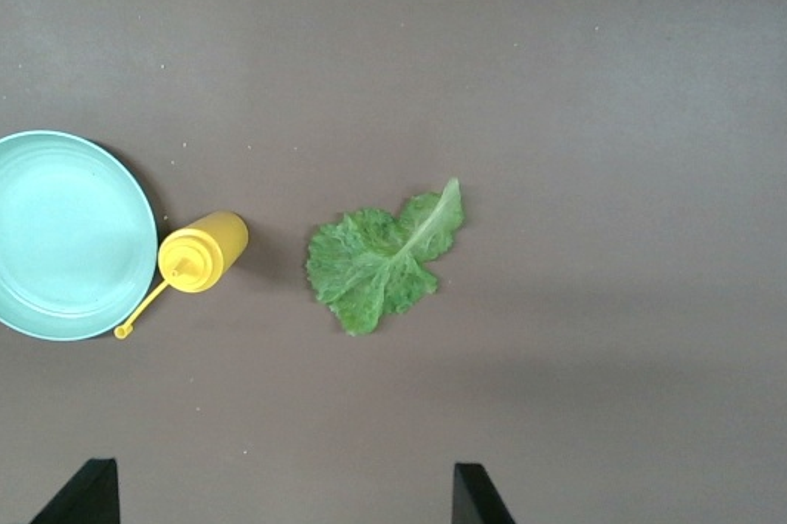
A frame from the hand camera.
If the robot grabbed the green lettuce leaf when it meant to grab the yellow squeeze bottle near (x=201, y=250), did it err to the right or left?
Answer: right
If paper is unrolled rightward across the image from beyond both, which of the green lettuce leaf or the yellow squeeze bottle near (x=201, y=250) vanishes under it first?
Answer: the yellow squeeze bottle
